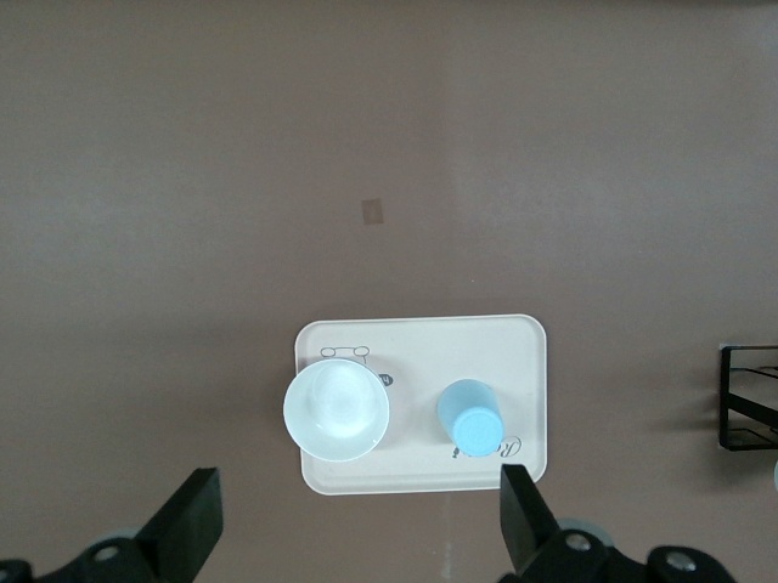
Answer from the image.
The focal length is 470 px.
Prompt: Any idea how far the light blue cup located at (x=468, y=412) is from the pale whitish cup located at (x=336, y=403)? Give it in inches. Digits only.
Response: 6.4

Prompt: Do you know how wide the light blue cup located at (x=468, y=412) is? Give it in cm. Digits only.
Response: 6.4

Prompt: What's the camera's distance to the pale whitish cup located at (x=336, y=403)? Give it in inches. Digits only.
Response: 22.5

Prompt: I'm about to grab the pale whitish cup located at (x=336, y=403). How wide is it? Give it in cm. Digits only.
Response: 11.8

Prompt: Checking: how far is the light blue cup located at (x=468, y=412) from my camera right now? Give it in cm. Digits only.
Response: 50.6

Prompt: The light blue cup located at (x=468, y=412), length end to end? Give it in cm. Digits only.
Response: 9.6

